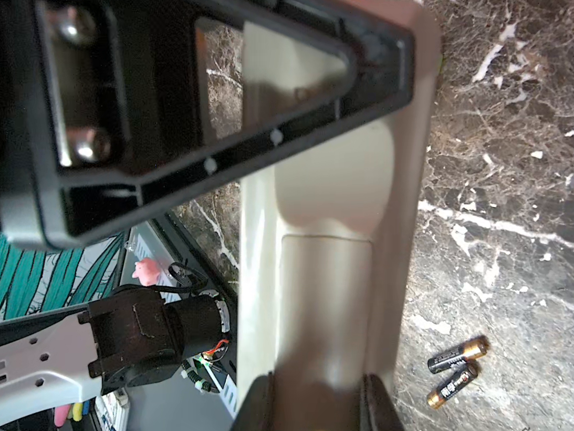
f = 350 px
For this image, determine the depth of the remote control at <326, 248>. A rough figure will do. The camera is separated from the remote control at <326, 248> by 9 cm.
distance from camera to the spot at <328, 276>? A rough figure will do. The camera's distance to the spot at <328, 276> comes out to 9 cm.
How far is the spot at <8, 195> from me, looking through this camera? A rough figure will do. The camera depth at the spot at <8, 195> is 7 cm.
